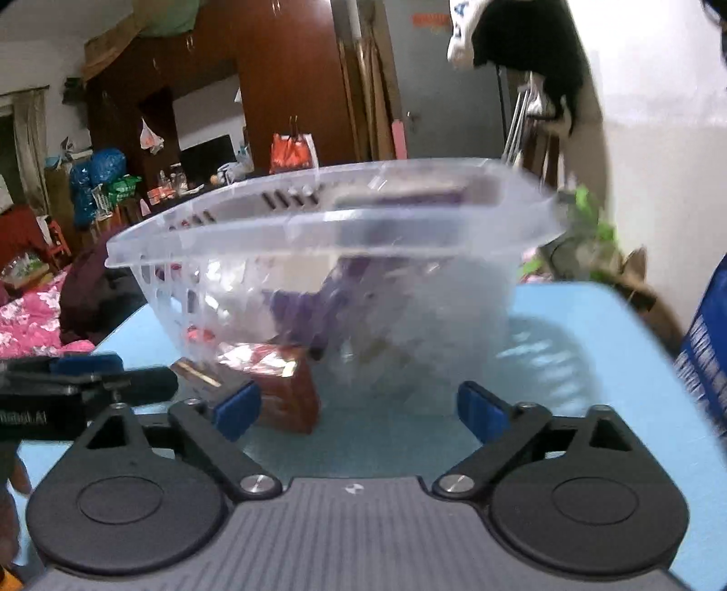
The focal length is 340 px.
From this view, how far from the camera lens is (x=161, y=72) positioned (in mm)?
2036

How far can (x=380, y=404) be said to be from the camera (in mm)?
208

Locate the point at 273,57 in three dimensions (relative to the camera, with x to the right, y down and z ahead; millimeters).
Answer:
(-623, -1775, 1909)

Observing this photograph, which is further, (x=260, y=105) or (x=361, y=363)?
(x=260, y=105)

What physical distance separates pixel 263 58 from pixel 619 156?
7.669 feet

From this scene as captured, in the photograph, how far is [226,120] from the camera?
2660mm

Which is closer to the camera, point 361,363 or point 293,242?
point 293,242

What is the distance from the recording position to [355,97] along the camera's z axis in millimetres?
2103

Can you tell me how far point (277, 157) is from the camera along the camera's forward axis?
220.4cm

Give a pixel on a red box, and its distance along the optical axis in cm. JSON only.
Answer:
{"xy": [291, 391], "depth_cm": 17.7}

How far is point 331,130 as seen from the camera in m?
2.12

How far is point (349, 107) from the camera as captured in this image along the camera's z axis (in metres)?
2.04

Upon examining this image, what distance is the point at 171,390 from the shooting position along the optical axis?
0.17m

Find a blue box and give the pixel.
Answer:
(704, 350)

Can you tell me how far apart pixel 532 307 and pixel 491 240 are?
0.679 feet

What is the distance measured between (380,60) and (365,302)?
2804 millimetres

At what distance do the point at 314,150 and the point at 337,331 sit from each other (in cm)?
230.2

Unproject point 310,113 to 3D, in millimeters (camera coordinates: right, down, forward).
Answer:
(-348, -1334, 2088)

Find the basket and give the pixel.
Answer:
[318, 255]

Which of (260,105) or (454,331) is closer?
(454,331)
